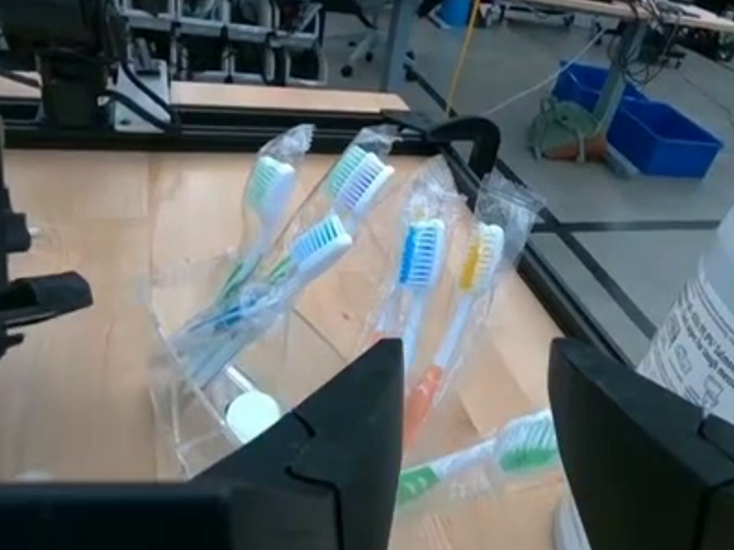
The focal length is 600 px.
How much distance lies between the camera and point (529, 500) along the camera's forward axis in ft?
1.118

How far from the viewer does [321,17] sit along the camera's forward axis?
84.28 inches

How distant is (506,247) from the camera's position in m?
0.240

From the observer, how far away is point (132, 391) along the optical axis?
1.197 ft

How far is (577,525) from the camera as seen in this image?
0.969 ft

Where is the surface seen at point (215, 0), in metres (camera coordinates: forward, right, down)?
(1.980, -0.492, -0.901)

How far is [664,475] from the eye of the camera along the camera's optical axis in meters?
0.064

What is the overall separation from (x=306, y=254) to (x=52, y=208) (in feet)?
1.073

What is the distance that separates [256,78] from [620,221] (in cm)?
153.6

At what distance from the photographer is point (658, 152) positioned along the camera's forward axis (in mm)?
2754

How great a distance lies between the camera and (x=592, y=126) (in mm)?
2855

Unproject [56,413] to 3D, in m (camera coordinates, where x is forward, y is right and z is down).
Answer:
(0.345, -0.170, 0.076)

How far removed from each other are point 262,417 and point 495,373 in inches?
8.19

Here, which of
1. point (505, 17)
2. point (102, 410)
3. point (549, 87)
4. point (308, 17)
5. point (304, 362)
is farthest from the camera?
point (505, 17)

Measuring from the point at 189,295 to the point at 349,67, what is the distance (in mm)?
2769

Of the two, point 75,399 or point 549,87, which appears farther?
point 549,87

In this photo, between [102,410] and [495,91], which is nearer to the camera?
[102,410]

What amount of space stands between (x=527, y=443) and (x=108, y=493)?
0.158 metres

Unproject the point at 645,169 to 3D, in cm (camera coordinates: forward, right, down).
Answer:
(280.9, 136.9, -51.8)

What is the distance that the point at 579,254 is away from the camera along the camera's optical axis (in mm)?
2141

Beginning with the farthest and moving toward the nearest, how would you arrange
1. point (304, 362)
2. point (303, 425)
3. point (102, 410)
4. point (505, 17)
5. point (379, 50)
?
1. point (505, 17)
2. point (379, 50)
3. point (304, 362)
4. point (102, 410)
5. point (303, 425)

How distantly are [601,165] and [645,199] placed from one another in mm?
305

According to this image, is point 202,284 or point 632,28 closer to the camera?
point 202,284
